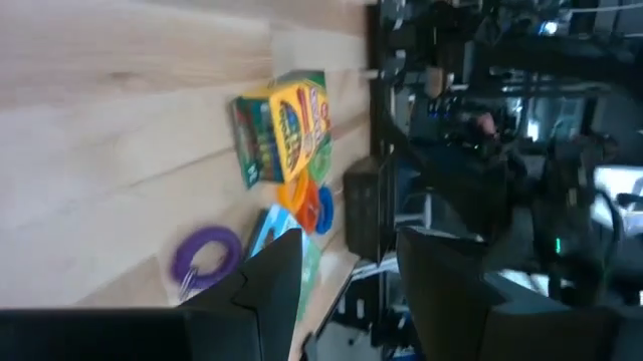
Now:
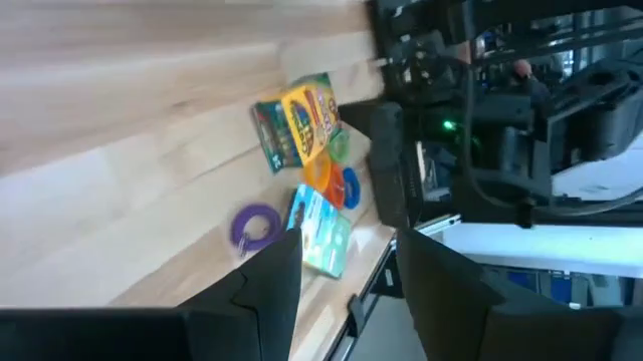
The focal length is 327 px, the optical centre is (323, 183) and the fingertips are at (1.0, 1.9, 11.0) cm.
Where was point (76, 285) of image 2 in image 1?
out of view
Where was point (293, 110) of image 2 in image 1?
[282, 113]
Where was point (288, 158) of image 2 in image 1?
[267, 171]
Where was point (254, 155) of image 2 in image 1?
[220, 162]
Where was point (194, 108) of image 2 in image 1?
[145, 84]
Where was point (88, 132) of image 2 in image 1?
out of view
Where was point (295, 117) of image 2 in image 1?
[284, 122]
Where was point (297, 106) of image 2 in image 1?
[288, 109]
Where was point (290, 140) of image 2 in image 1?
[273, 149]
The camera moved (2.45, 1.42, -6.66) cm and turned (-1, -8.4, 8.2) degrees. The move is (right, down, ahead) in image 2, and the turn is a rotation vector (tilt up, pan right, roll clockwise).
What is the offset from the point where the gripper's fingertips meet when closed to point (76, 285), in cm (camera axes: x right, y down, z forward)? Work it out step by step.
Same point in image 1: out of view, so can't triangulate
Estimated depth ≈ 17.9 cm
Right of the camera ≈ -13.7 cm
Down from the camera ≈ 5.7 cm
From the fingertips = (right, down, depth) − fingertips = (-13.7, 5.7, 17.9) − (1.0, 1.9, 11.0) = (-14.7, 3.8, 6.9) cm
Between the fingers? no
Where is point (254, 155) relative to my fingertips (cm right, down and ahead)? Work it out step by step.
Same point in image 1: (220, 162)
Lens distortion: small
Without the rotation = (220, 162) rotated by (1, 8.4, -8.2) degrees = (268, 168)
Parallax in x = 268 − 254 = 14 px
Pixels from centre = 268 − 323 = -55 px
Depth = (focal length × move right − pixels from centre × move ahead) ÷ parallax = (327 × 2.45 − (-55) × (-6.66)) ÷ 14 = (801.15 − 366.3) ÷ 14 = 434.85 ÷ 14 = 31.1 cm
Right of the camera = (x − centre x) × depth ÷ focal length = (254 − 323) × 31.1 ÷ 327 = -6.6 cm
Down from the camera = (y − centre y) × depth ÷ focal length = (155 − 183) × 31.1 ÷ 327 = -2.7 cm
From the fingertips = (right, down, depth) − fingertips = (-6.6, -2.7, 31.1) − (1.0, 1.9, 11.0) = (-7.6, -4.6, 20.1) cm
Between the fingers? no
